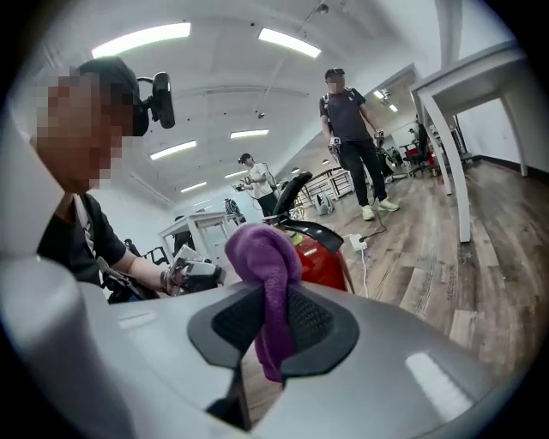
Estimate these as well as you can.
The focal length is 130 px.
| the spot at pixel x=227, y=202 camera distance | 10.0 ft. |
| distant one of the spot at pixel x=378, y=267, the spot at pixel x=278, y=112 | The spot at pixel x=278, y=112. |
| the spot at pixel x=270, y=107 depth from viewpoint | 10.8 ft. |
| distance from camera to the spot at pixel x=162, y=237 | 3.9 ft. |
